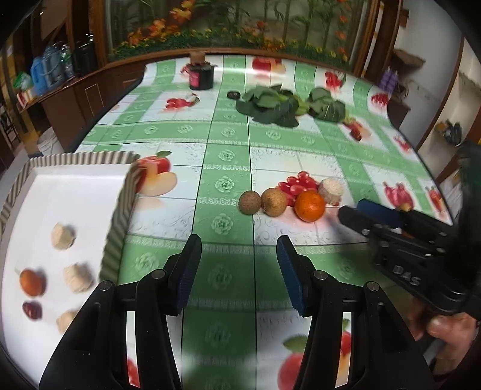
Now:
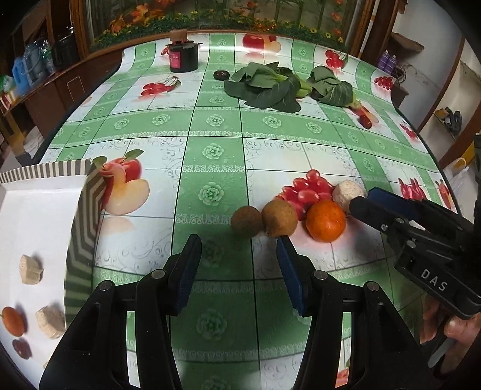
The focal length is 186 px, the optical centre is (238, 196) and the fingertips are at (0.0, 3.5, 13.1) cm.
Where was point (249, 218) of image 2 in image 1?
[251, 199]
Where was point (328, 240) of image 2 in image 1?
[311, 219]
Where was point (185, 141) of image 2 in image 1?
[205, 147]
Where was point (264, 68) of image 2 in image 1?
[268, 90]
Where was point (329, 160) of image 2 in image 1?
[318, 164]
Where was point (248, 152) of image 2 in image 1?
[253, 156]
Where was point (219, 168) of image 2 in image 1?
[231, 167]
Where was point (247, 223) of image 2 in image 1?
[250, 202]
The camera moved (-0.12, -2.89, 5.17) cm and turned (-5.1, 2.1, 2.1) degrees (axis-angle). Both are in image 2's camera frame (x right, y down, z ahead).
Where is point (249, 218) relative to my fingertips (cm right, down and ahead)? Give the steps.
In image 1: (251, 199)
Lens distortion: small
Without the rotation = (251, 199) rotated by (5.1, -2.1, -2.1) degrees = (244, 182)
Disparity in y = 182 - 218 = -36 px
Pixels from centre = 182 - 196 = -14 px
Depth = (focal length × move down - pixels from centre × move ahead) / disparity = (186 × (-2.89) - (-14) × 5.17) / (-36) = (-537.54 - (-72.38)) / (-36) = -465.16 / (-36) = 12.9 cm
Right of the camera = (x - centre x) × depth / focal length = (249 - 238) × 12.9 / 186 = 0.8 cm
Down from the camera = (y - centre y) × depth / focal length = (218 - 196) × 12.9 / 186 = 1.5 cm
Offset = (right, down, depth) - fingertips = (0.8, 1.5, 12.9) - (0.0, 3.5, 13.1) = (0.8, -2.0, -0.2) cm
Between the fingers? no
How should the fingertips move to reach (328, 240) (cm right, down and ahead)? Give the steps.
In image 1: (311, 219)
Lens distortion: too large to triangulate
Estimated depth ≈ 12.6 cm
Right of the camera ≈ 6.8 cm
Down from the camera ≈ 3.3 cm
Offset = (right, down, depth) - fingertips = (6.8, 3.3, 12.6) - (0.0, 3.5, 13.1) = (6.8, -0.2, -0.5) cm
Between the fingers? no
